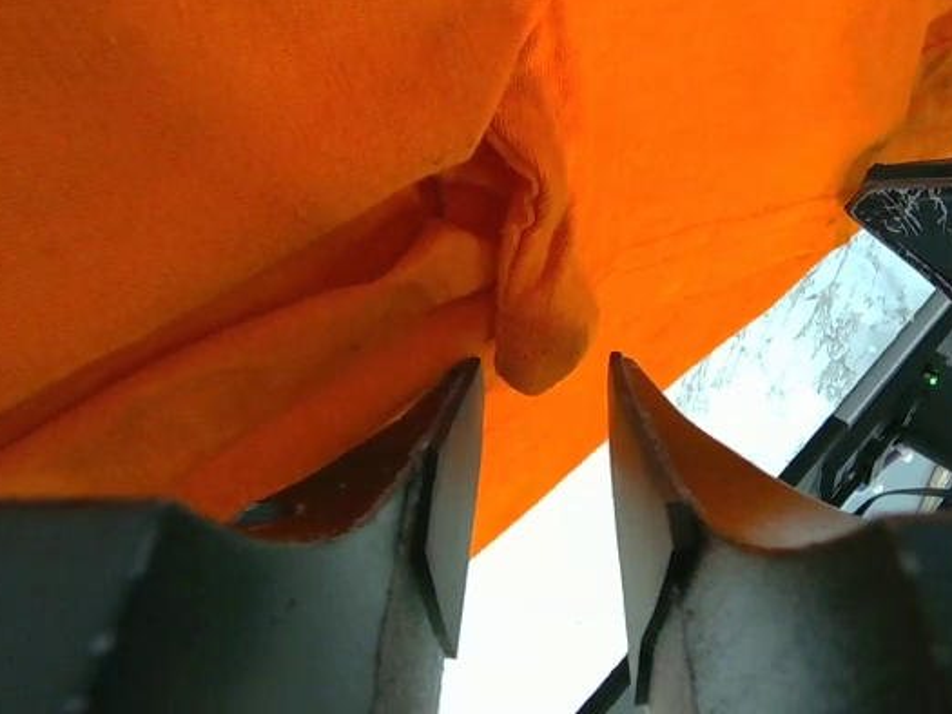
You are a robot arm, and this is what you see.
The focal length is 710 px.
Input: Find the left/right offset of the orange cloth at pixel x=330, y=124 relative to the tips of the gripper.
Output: 27 millimetres to the left
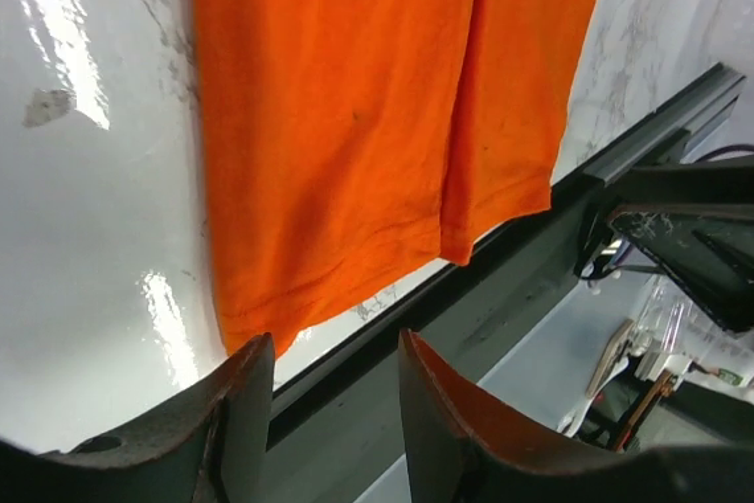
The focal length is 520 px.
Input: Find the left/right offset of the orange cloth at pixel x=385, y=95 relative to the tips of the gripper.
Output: 18 millimetres to the right
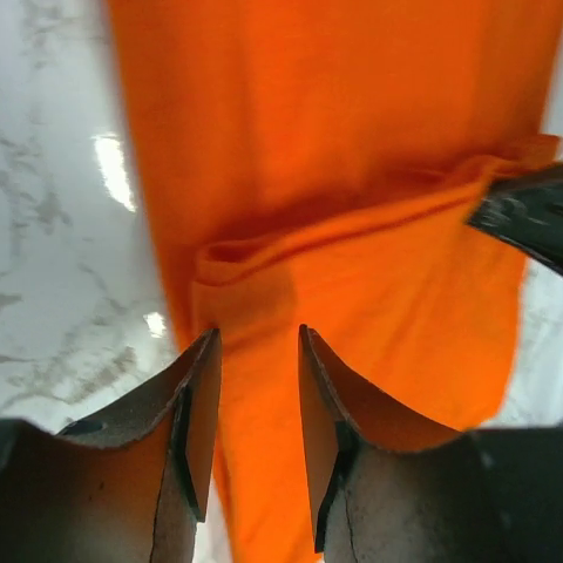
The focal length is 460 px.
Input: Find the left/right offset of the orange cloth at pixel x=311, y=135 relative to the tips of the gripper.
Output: 19 millimetres to the right
